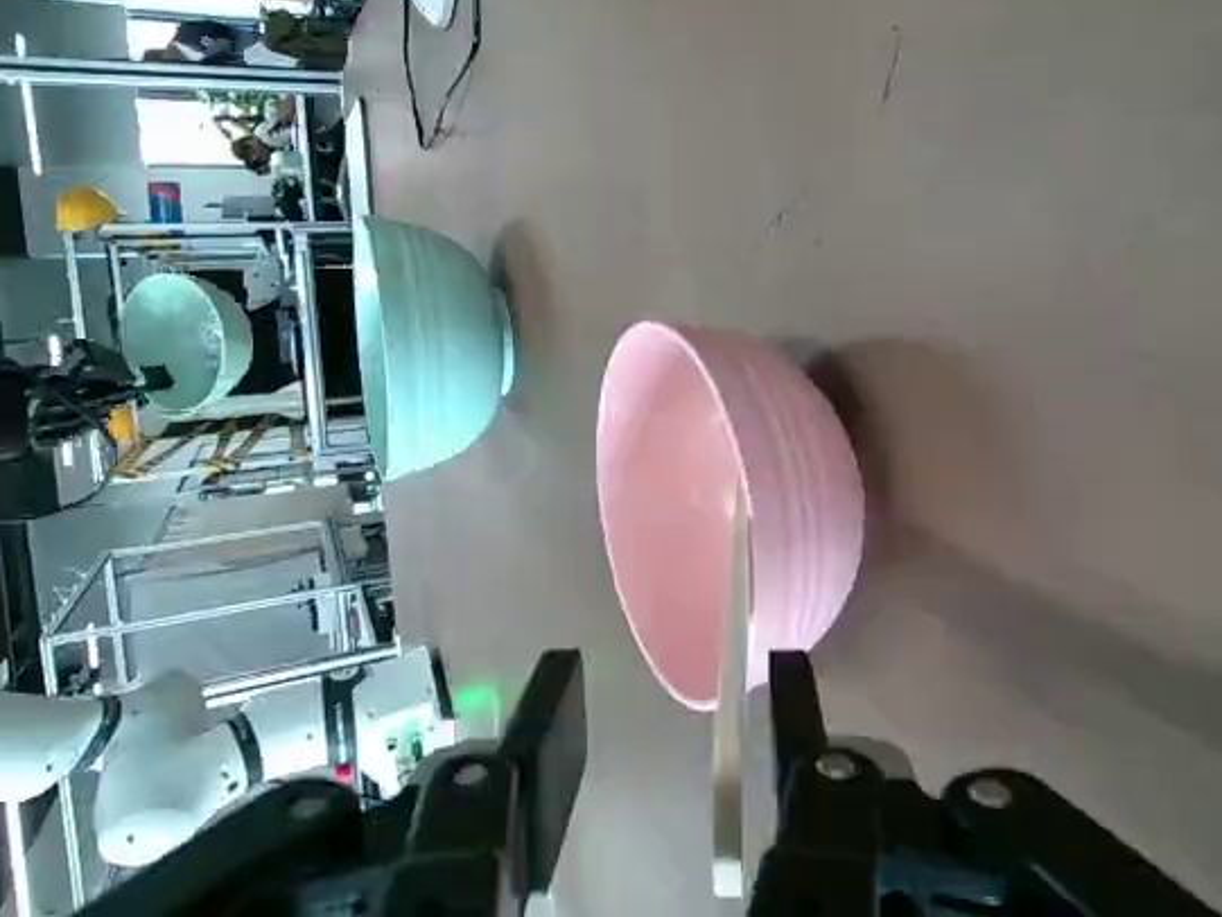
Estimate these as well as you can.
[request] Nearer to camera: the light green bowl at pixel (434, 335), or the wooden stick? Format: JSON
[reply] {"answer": "wooden stick"}
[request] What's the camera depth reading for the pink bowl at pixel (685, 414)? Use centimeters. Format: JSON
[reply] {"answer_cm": 31.7}
